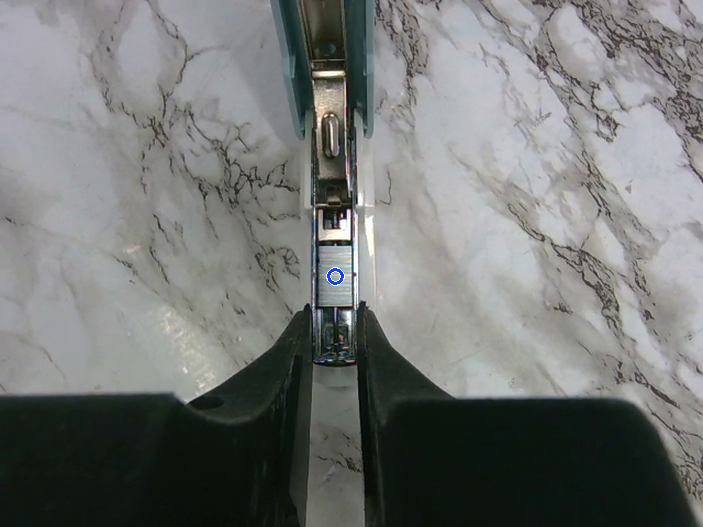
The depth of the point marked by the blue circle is sixteen centimetres.
